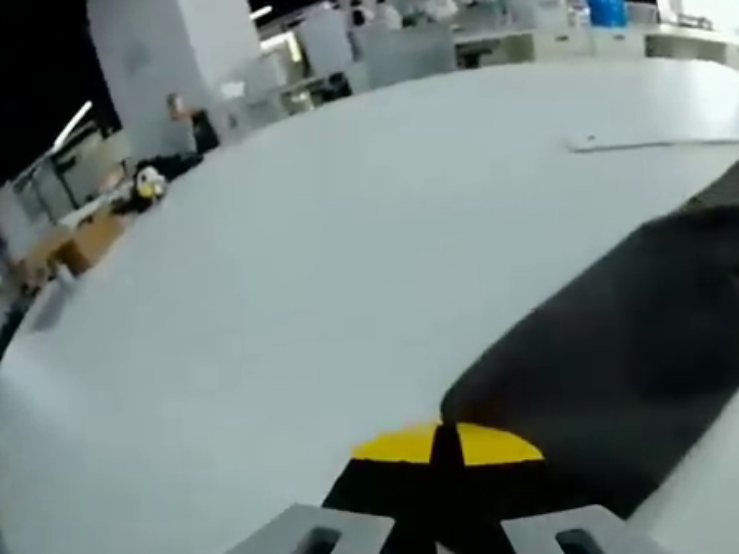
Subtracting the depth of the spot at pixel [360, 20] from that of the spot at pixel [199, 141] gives -5.2 ft.
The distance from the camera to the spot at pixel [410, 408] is 0.6 ft.
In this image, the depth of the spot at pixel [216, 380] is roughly 0.8 ft.
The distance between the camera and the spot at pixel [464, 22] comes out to 10.0 ft.
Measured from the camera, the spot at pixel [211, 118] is 7.2 ft away.
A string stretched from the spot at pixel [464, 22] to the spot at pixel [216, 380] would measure 13.6 ft.
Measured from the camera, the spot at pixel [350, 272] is 0.9 ft away.
